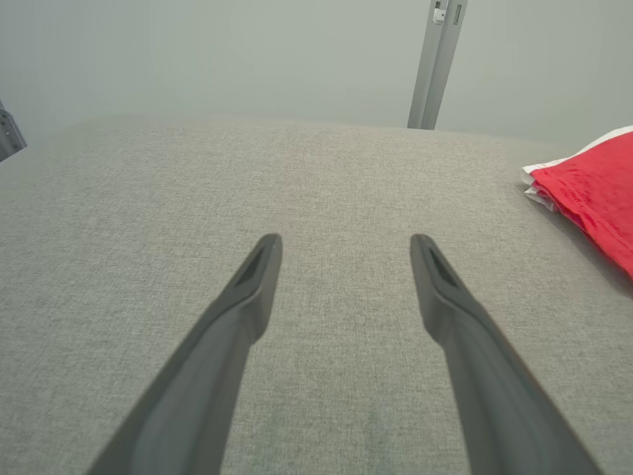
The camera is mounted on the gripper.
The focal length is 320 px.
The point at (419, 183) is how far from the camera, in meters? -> 0.297 meters
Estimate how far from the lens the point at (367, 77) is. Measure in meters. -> 0.668 meters
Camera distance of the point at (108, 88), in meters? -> 0.725 meters
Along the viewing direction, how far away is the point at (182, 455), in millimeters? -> 56 millimeters
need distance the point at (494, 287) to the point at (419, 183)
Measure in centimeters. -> 12.4 centimeters
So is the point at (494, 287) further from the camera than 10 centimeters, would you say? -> Yes
